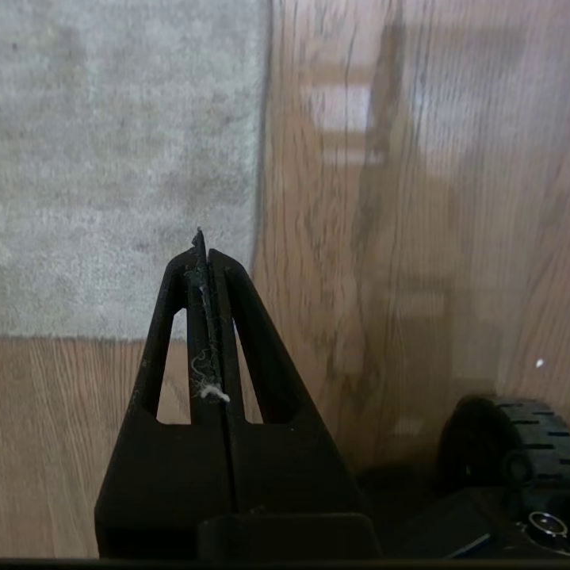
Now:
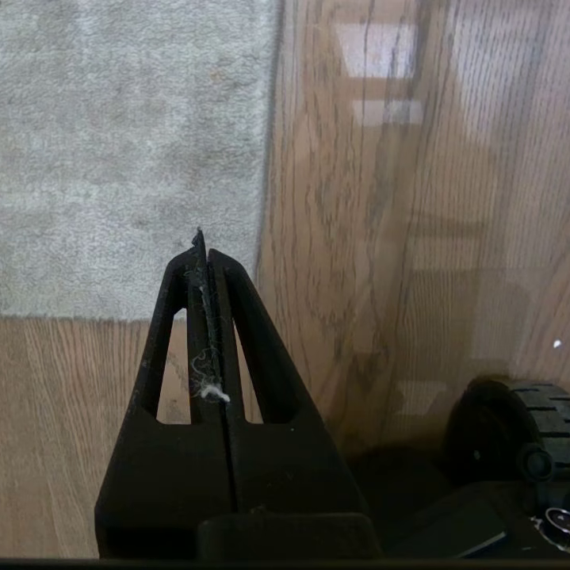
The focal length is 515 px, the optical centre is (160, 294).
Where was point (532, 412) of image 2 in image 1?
[516, 425]
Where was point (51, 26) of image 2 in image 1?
[60, 67]
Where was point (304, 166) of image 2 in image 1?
[293, 193]
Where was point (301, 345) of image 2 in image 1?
[295, 364]
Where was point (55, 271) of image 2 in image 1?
[60, 292]
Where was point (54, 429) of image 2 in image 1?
[56, 449]
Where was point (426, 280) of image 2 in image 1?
[412, 301]
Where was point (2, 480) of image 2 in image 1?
[4, 502]
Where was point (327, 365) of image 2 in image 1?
[320, 385]
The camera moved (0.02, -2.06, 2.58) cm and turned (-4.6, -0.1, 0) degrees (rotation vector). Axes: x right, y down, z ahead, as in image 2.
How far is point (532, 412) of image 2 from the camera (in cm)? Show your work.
Same point in image 1: (516, 425)
Lens distortion: small
Corrected for the turn = (516, 425) rotated by (4.6, 0.1, 0) degrees = (511, 382)
Disparity in y = 382 − 412 = -30 px
Pixels from centre = 382 − 294 = 88 px
Depth = (focal length × move down − pixels from centre × move ahead) ÷ disparity = (515 × (-2.06) − 88 × 2.58) ÷ (-30) = (-1060.9 − 227.04) ÷ (-30) = -1287.94 ÷ (-30) = 42.9 cm
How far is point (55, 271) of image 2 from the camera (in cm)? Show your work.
Same point in image 1: (60, 292)
Lens distortion: small
Corrected for the turn = (60, 292) rotated by (4.6, 0.1, 0) degrees = (61, 251)
Disparity in y = 251 − 271 = -20 px
Pixels from centre = 251 − 294 = -43 px
Depth = (focal length × move down − pixels from centre × move ahead) ÷ disparity = (515 × (-2.06) − (-43) × 2.58) ÷ (-20) = (-1060.9 − (-110.94)) ÷ (-20) = -949.96 ÷ (-20) = 47.5 cm
